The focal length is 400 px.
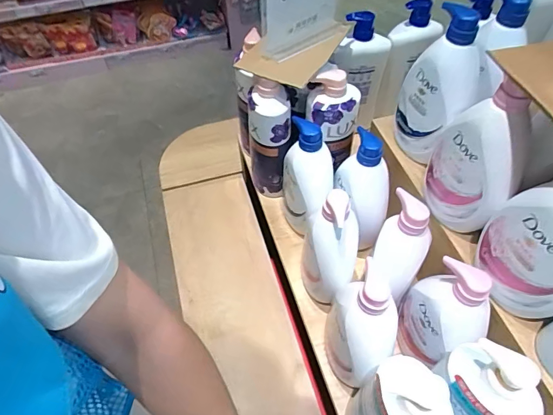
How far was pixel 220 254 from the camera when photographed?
2.862 feet

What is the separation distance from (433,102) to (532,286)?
275 mm

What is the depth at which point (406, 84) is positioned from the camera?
24.51 inches

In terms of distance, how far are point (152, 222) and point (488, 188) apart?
5.903ft

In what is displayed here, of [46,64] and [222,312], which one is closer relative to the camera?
[222,312]

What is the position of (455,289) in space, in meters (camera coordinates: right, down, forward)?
(0.210, 0.096, 0.469)

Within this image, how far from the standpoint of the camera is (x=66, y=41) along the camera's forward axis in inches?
93.18

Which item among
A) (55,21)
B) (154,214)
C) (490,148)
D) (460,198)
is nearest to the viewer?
(490,148)

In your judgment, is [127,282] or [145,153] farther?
[145,153]

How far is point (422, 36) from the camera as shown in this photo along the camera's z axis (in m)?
0.790

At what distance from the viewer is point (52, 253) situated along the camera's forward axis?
0.267m

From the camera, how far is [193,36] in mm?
2439

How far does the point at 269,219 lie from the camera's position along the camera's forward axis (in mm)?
759

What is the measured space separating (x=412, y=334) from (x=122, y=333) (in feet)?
1.317

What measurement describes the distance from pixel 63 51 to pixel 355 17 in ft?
7.465

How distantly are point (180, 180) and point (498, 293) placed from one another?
28.86 inches

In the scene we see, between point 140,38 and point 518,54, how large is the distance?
2.468m

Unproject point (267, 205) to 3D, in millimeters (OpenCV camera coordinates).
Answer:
(-17, -4, 776)

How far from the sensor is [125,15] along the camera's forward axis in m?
2.369

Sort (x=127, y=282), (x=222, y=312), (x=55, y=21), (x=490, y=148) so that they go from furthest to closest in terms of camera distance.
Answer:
1. (x=55, y=21)
2. (x=222, y=312)
3. (x=490, y=148)
4. (x=127, y=282)

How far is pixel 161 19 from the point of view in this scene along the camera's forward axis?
93.87 inches

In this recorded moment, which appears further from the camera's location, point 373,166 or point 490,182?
point 373,166

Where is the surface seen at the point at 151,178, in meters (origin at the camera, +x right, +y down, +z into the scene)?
(-0.628, -0.148, 2.004)
